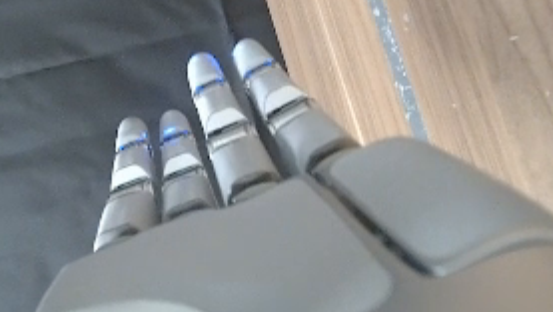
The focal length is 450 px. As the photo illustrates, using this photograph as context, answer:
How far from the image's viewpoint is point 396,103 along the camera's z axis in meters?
0.304

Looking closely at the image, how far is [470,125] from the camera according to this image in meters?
0.239

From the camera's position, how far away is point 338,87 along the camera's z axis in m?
0.396

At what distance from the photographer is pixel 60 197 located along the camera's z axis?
458 millimetres

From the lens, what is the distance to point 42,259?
1.481 ft

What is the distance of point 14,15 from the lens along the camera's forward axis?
45.2cm

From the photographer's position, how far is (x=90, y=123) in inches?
18.43

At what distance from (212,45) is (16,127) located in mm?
239

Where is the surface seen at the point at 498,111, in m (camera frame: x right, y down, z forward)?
(0.090, -0.019, 0.218)

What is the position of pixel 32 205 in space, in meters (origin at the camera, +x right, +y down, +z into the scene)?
(-0.266, 0.052, 0.451)

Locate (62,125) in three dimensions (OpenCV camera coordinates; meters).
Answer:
(-0.239, -0.030, 0.461)

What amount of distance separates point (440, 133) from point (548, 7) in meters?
0.101

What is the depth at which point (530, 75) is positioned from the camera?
0.193 m

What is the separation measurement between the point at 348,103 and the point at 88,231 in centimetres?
29.6

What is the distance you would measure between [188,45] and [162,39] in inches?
1.20

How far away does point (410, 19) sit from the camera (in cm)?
25.5

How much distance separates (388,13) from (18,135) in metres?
0.394

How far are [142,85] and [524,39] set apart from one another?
380 millimetres
